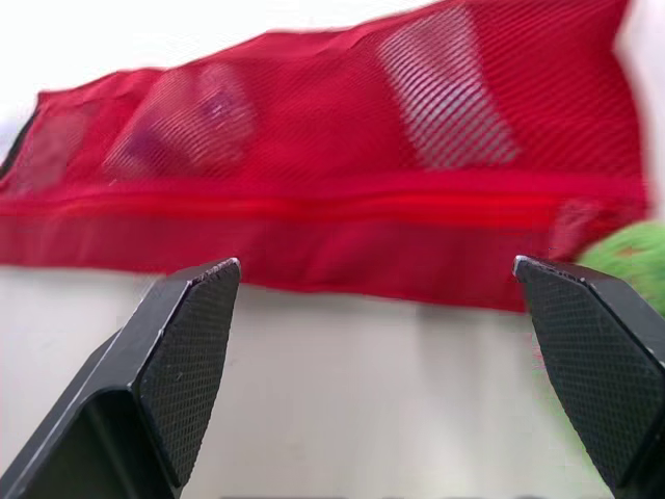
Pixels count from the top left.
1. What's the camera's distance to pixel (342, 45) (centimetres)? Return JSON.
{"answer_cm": 21.4}
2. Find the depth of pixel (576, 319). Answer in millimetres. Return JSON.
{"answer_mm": 76}
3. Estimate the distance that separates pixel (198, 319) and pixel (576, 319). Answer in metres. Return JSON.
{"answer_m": 0.070}
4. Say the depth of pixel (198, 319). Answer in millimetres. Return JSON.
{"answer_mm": 74}
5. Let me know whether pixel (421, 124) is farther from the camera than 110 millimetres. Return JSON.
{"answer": true}
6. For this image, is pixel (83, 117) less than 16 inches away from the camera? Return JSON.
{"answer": true}
